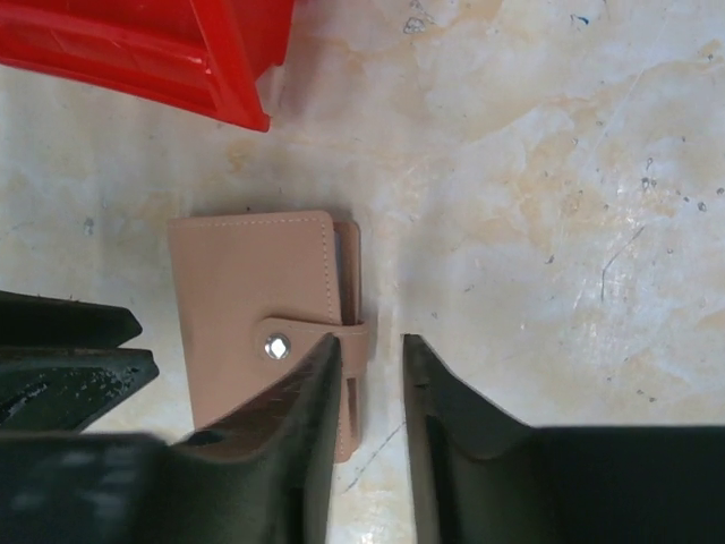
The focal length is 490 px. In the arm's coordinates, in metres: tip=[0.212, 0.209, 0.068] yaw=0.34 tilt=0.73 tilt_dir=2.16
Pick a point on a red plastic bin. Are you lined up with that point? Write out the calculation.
Red plastic bin: pixel (184, 53)
Going straight down, the gripper lands at: (406, 302)
Error right in the image: about -0.062 m
Error up in the image: about 0.088 m
Image right, in the arm's axes = (cos(yaw), sin(yaw)) = (cos(0.34), sin(0.34)) = (0.943, 0.333)
Image up, in the arm's axes = (-sin(yaw), cos(yaw)) = (-0.333, 0.943)
Move = error right * image right + error up * image up = -0.062 * (0.943, 0.333) + 0.088 * (-0.333, 0.943) = (-0.088, 0.062) m
Goal = tip + move = (0.212, 0.209) + (-0.088, 0.062) = (0.124, 0.271) m
Length of the move = sqrt((-0.088)^2 + 0.062^2) = 0.108 m
Lined up (within 0.02 m)? 0.108 >= 0.02, so no
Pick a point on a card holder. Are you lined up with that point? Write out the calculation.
Card holder: pixel (264, 265)
Going straight down, the gripper lands at: (406, 302)
Error right in the image: about -0.052 m
Error up in the image: about 0.016 m
Image right, in the arm's axes = (cos(yaw), sin(yaw)) = (cos(0.34), sin(0.34)) = (0.943, 0.333)
Image up, in the arm's axes = (-sin(yaw), cos(yaw)) = (-0.333, 0.943)
Move = error right * image right + error up * image up = -0.052 * (0.943, 0.333) + 0.016 * (-0.333, 0.943) = (-0.054, -0.002) m
Goal = tip + move = (0.212, 0.209) + (-0.054, -0.002) = (0.158, 0.207) m
Length of the move = sqrt((-0.054)^2 + (-0.002)^2) = 0.054 m
Lined up (within 0.02 m)? 0.054 >= 0.02, so no
